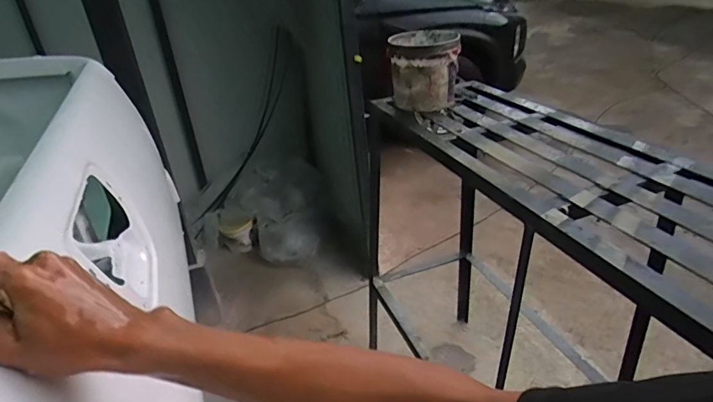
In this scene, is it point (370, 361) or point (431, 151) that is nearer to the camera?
point (370, 361)

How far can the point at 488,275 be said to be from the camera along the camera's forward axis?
182.4cm

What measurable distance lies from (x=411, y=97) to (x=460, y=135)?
0.729 feet

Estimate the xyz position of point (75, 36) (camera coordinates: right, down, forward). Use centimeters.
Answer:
(-106.3, -62.3, 174.6)

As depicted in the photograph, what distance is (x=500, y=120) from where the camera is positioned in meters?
1.22

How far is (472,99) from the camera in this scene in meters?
1.39

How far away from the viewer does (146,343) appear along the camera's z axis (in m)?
0.33

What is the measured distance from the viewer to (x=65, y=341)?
31.7 cm

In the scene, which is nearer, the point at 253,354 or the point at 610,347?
the point at 253,354

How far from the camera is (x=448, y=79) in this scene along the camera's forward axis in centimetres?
126.5

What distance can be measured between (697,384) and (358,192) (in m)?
2.12

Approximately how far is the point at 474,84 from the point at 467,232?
2.180 ft

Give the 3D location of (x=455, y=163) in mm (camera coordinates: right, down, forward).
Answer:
(221, -84, 1028)

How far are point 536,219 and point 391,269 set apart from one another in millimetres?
2035

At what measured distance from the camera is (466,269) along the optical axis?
6.568 feet

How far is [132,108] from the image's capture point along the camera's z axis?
1.18 m

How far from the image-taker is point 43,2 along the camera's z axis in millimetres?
1906

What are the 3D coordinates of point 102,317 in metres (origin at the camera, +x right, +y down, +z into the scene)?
(-0.185, 0.085, 0.336)

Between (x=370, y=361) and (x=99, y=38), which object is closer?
(x=370, y=361)

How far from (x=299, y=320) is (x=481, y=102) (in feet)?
4.55

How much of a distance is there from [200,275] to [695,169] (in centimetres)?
199.7

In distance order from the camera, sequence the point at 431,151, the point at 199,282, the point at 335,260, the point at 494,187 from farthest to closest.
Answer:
1. the point at 335,260
2. the point at 199,282
3. the point at 431,151
4. the point at 494,187

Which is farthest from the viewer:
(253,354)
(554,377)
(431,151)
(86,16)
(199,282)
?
(199,282)
